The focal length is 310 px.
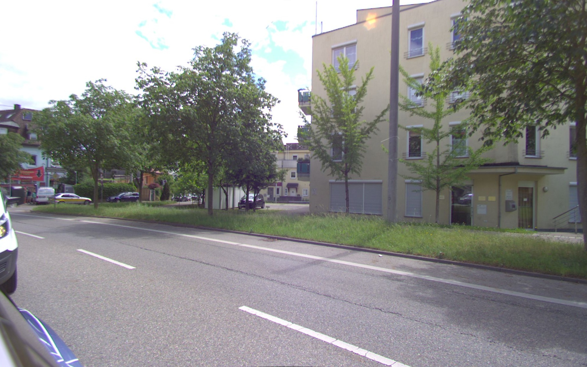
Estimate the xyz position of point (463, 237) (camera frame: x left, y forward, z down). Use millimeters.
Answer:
(-4868, 8486, 1493)

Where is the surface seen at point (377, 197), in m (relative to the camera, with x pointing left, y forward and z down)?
(-5.42, 18.66, 0.92)

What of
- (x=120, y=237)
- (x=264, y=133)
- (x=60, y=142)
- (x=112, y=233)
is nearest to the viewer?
(x=120, y=237)

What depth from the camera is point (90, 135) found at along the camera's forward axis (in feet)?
64.8

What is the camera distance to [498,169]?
46.4 ft

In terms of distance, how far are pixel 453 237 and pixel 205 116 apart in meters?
11.1

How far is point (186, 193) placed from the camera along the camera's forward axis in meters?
27.2

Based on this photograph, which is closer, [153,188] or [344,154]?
[344,154]

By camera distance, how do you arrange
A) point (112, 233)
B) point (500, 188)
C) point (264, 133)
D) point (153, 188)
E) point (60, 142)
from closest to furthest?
point (112, 233)
point (264, 133)
point (500, 188)
point (60, 142)
point (153, 188)

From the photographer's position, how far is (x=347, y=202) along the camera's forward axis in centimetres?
1637

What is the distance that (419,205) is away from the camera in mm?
17344

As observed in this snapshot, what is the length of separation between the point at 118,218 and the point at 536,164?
22310 millimetres

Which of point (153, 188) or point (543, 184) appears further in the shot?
point (153, 188)

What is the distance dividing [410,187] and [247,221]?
10.2 metres

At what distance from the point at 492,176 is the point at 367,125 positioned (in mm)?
7245

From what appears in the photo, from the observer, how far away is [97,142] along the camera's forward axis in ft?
73.2

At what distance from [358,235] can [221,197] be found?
18.8 m

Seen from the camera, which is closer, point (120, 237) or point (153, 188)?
point (120, 237)

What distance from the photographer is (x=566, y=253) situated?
6451 millimetres

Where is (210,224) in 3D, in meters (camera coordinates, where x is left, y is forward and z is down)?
(3.29, 12.80, 1.73)

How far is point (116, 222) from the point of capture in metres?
15.3

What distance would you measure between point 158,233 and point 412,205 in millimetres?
13484

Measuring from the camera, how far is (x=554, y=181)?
15.7m
